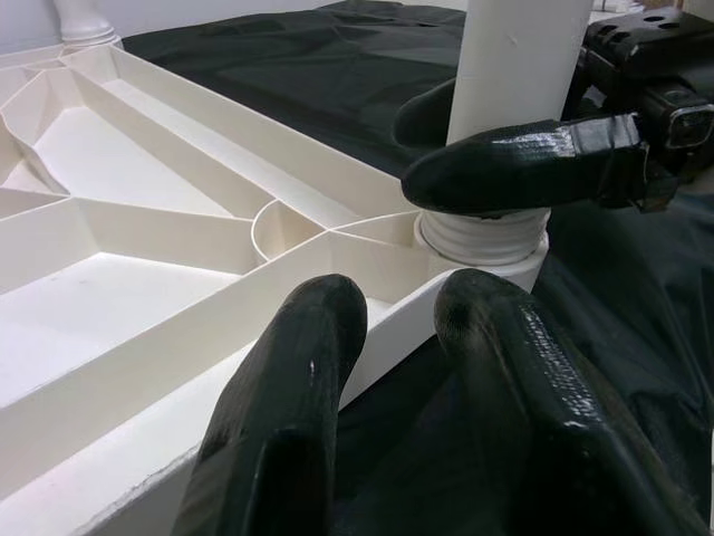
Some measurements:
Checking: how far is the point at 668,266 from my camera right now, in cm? approx. 19.9cm
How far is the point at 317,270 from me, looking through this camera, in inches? approx. 6.7in
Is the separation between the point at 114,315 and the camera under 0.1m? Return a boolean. false
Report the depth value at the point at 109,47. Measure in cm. approx. 38.3cm
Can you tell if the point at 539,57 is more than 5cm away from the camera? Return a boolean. true
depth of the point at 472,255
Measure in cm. approx. 14.6cm
